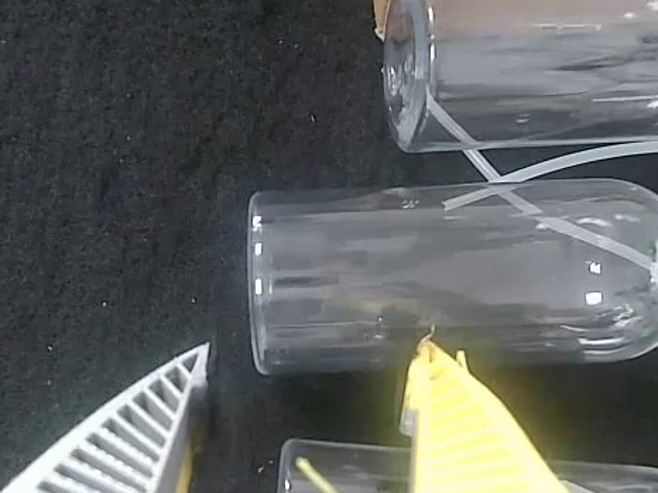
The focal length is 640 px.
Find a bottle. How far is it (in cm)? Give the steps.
Position in the image: (533, 271)
Endpoints: (495, 185), (501, 358)
Size in the image = √((501 - 495)² + (358 - 185)²) = 173 px
Physical size ≈ 4.0 cm
Distance from the camera = focal length · physical size / size in the image = 640 · 4.0 / 173 = 14.8 cm
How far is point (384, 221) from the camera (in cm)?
14.6
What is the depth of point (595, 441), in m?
0.160
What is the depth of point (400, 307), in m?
0.141
